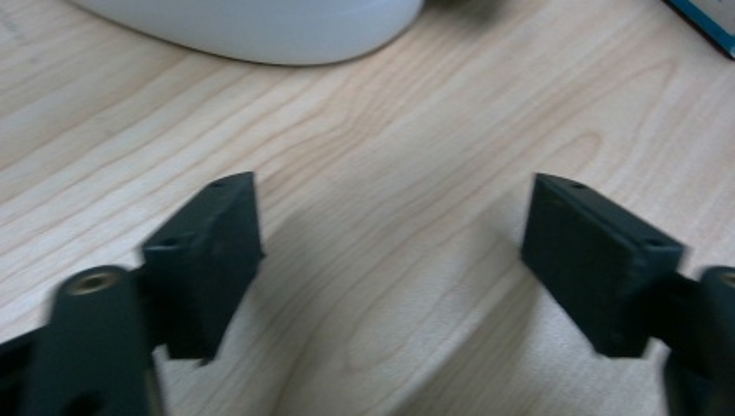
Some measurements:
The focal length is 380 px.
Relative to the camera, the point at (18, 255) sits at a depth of 10.1 cm.
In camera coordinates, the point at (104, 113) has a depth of 12.2 cm.
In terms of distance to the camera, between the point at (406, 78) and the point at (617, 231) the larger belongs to the point at (406, 78).
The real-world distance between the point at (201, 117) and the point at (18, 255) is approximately 6.2 cm.
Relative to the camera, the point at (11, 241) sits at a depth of 10.3 cm.
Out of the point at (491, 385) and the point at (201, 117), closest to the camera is the point at (491, 385).
